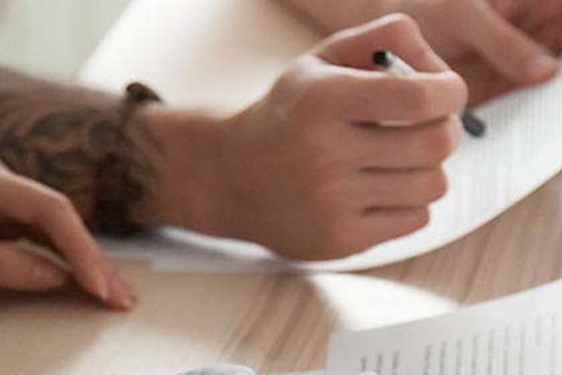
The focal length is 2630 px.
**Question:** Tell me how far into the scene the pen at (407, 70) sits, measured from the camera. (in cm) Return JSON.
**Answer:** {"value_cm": 120}

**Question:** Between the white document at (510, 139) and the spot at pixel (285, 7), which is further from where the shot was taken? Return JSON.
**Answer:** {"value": "spot at pixel (285, 7)"}

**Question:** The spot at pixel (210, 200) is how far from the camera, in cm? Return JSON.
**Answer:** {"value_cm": 121}

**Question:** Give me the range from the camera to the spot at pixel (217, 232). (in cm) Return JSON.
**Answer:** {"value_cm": 121}

